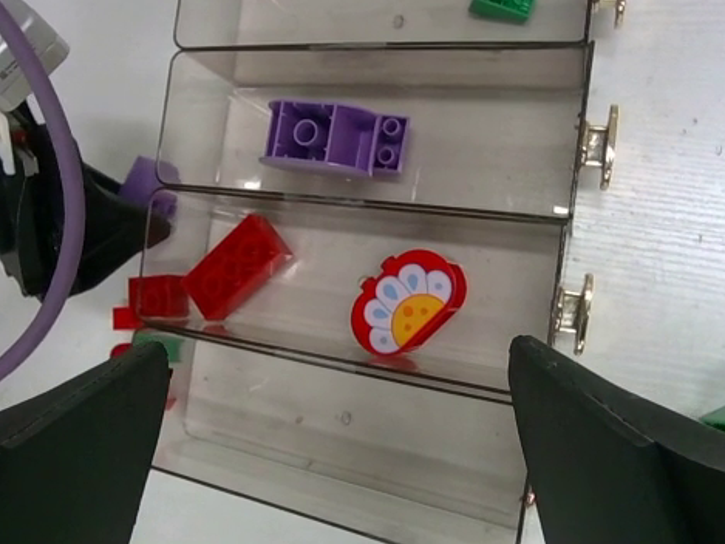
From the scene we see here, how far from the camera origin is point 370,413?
1.173ft

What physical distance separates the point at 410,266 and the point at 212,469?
190mm

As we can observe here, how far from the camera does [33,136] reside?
0.926 feet

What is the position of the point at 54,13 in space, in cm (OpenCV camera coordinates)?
(-23.5, -19.8, 46.1)

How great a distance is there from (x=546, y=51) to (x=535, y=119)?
0.192 ft

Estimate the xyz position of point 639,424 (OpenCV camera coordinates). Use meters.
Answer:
(0.041, 0.022, 0.089)

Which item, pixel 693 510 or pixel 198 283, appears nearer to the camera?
pixel 693 510

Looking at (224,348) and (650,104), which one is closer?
(650,104)

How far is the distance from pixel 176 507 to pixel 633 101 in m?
0.367

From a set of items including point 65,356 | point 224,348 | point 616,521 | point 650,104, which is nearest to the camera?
point 616,521

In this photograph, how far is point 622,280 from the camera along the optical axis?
0.315 meters

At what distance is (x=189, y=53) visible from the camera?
13.73 inches

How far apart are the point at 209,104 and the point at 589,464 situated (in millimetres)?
346

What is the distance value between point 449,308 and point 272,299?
0.401 ft

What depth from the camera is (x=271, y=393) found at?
0.380 meters

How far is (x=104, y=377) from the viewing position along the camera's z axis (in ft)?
0.375

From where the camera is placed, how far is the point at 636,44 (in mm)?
319

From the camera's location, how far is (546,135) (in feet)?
1.088

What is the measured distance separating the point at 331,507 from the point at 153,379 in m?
0.253

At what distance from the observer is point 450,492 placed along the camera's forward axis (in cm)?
33.9

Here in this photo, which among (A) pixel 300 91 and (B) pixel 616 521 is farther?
(A) pixel 300 91

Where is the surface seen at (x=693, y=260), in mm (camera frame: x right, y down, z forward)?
(165, -6, 304)

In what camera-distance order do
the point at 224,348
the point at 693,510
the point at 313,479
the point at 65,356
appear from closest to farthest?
the point at 693,510, the point at 313,479, the point at 224,348, the point at 65,356
